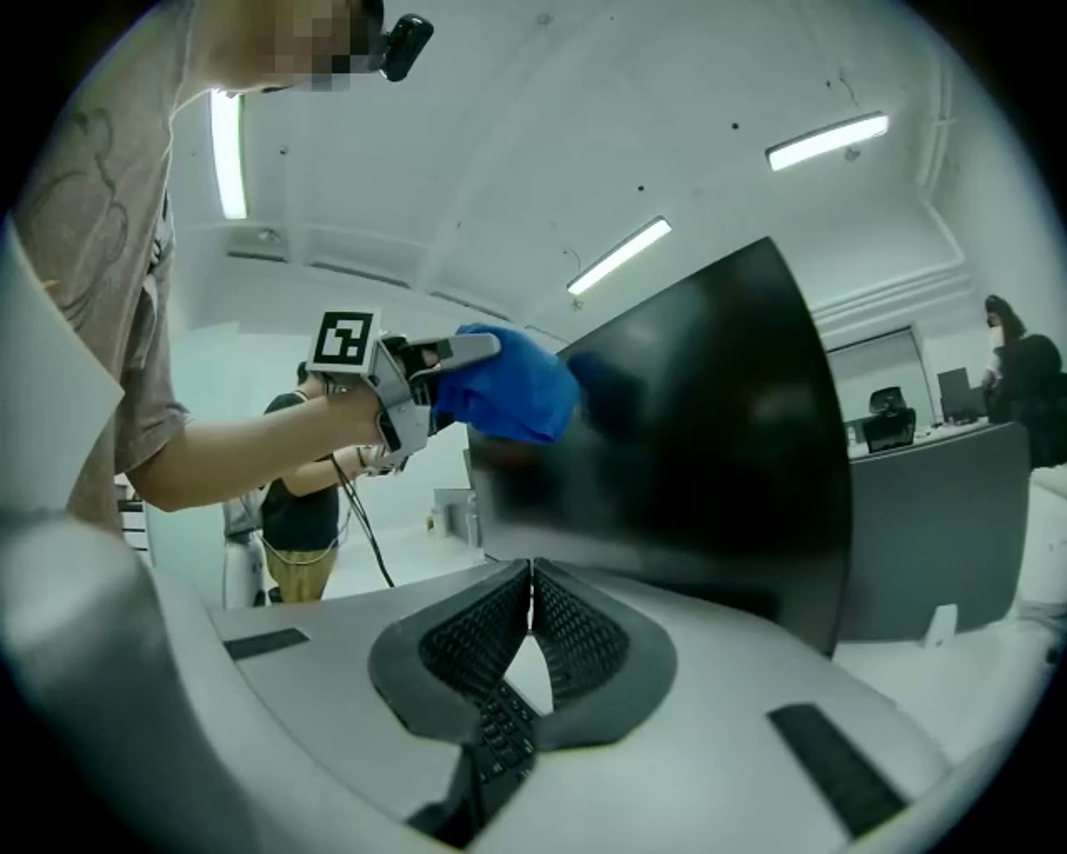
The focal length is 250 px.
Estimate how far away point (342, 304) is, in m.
2.10
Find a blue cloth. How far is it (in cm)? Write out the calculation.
Pixel: (524, 392)
Edges: (491, 434), (528, 337)
Apparent span = sqrt((528 - 491)**2 + (434 - 337)**2) = 104 px
Physical span ~ 12.1 cm
Depth = focal length * physical span / apparent span = 250 * 12.1 / 104 = 29.1 cm
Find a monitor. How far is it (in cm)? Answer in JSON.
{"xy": [697, 467], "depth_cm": 19.7}
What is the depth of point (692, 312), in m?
0.19
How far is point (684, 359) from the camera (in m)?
0.20
